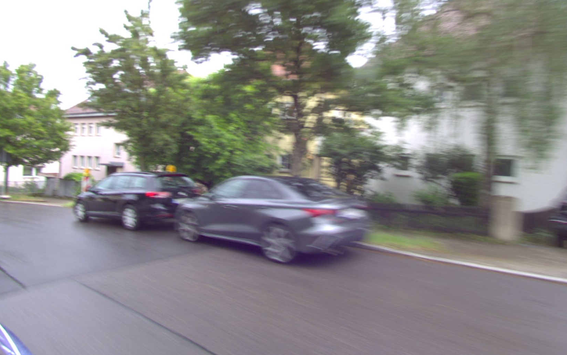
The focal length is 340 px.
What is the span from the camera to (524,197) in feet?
43.3

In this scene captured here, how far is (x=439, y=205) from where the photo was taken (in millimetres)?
11724

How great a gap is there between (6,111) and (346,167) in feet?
65.9

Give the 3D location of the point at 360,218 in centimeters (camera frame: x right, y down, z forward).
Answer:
(127, 66, 570)

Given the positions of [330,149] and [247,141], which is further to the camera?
[247,141]

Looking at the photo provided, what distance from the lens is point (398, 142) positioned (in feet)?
55.0

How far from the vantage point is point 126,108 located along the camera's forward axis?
1286 cm

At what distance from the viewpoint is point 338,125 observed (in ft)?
38.0

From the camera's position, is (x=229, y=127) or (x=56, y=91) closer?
(x=229, y=127)

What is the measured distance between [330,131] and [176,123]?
677 cm

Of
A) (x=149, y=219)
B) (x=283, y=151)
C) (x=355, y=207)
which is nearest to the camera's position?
(x=355, y=207)

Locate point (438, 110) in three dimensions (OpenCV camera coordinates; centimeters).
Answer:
(379, -159, 837)

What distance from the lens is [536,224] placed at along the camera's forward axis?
983cm

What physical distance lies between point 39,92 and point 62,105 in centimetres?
291

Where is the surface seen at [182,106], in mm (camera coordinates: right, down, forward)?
(-4242, -2925, 14516)

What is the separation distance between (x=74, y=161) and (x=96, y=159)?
3.41 meters

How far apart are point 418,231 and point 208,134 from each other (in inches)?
397

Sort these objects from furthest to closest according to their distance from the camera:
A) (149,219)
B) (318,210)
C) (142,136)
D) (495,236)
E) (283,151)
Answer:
(283,151) > (142,136) > (495,236) > (149,219) > (318,210)

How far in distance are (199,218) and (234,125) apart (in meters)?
10.4

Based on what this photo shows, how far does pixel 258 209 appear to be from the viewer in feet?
19.3

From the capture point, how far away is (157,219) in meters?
8.38

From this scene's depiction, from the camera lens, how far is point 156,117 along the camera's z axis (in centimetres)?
1501

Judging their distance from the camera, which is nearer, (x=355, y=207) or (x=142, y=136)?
(x=355, y=207)
